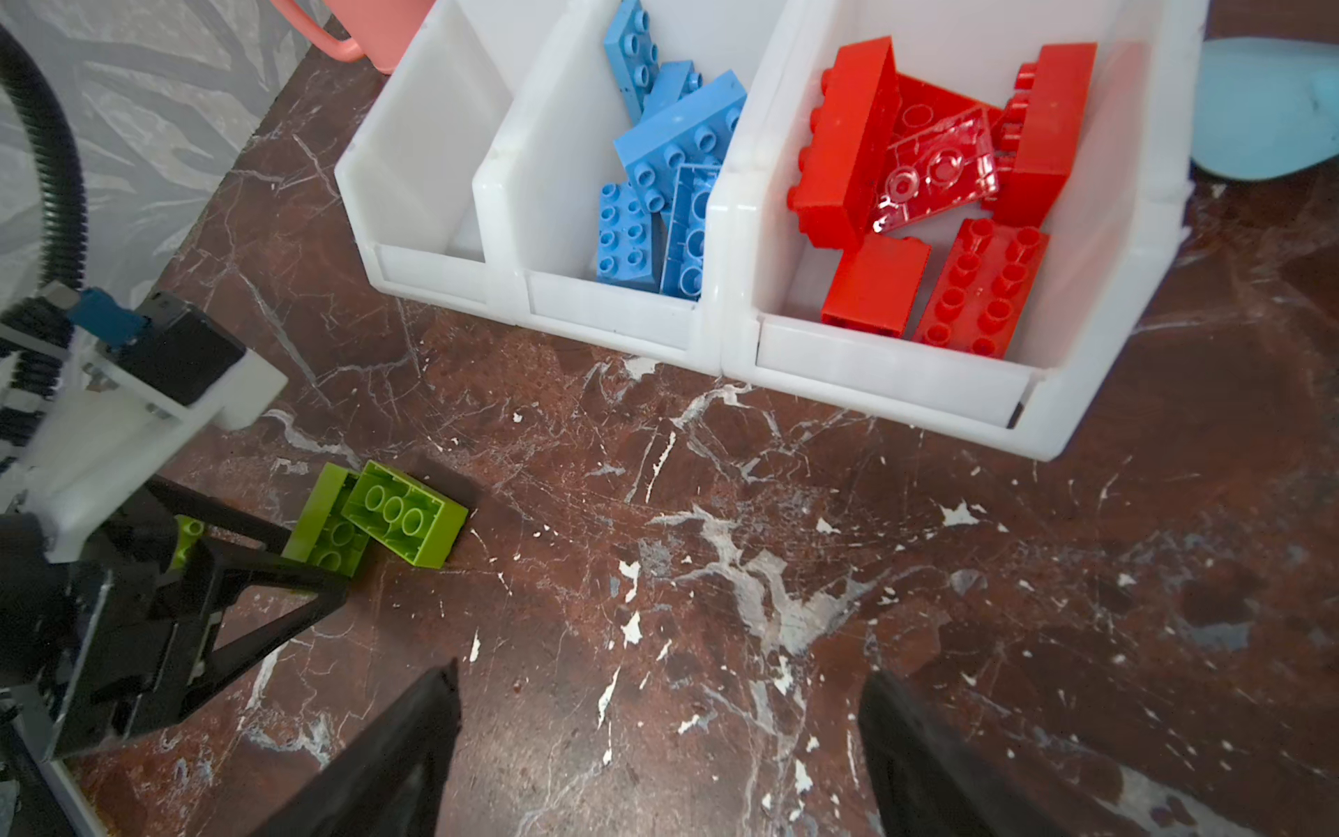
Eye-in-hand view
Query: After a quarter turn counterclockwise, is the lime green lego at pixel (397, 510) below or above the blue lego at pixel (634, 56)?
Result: Below
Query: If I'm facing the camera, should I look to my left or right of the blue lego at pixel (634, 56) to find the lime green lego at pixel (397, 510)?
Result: Right
